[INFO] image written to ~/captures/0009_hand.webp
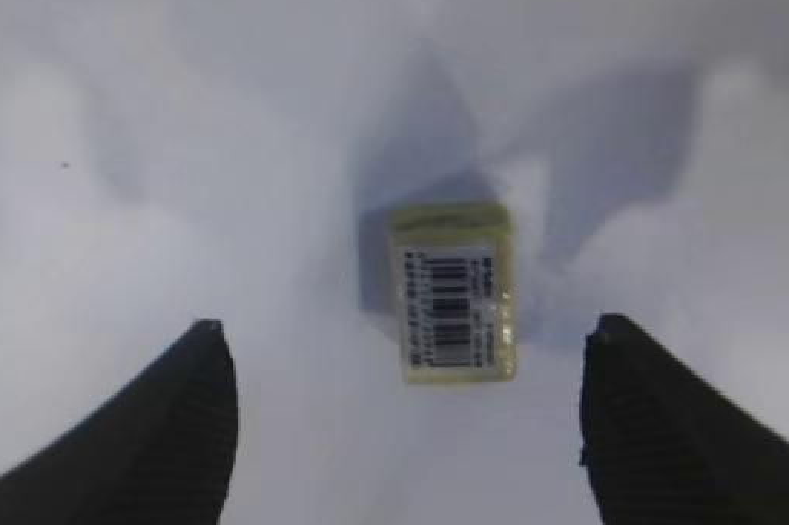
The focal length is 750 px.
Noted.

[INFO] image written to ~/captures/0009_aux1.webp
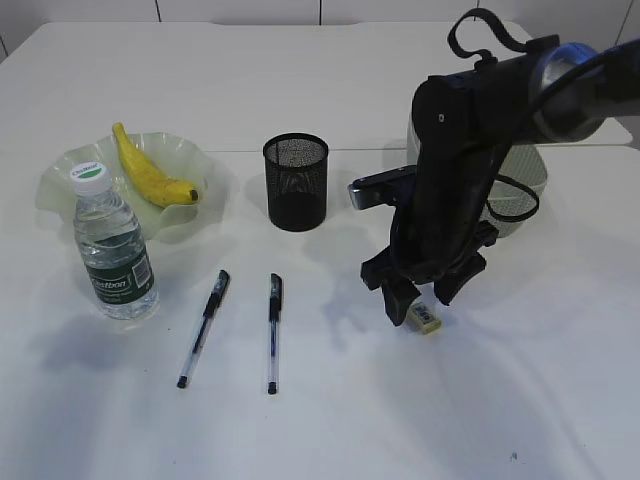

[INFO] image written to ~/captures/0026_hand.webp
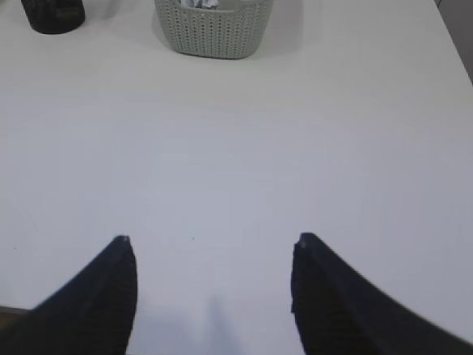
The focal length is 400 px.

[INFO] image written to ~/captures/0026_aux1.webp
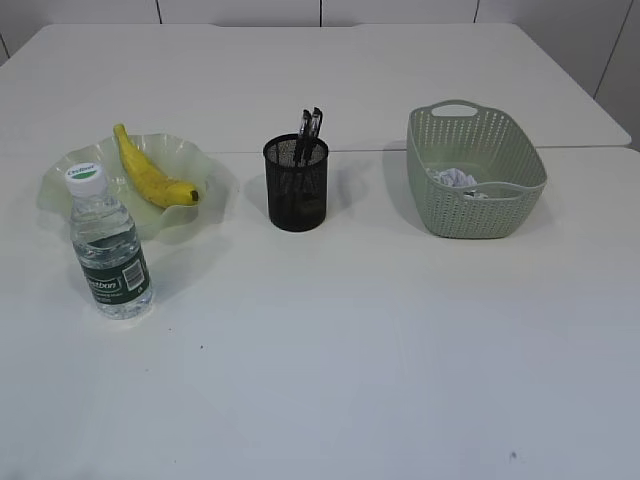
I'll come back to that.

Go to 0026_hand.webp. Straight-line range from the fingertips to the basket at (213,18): 40.6 centimetres.
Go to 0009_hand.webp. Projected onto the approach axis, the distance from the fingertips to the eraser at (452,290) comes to 1.6 centimetres.
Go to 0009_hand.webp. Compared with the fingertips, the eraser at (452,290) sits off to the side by 0.9 centimetres to the right.
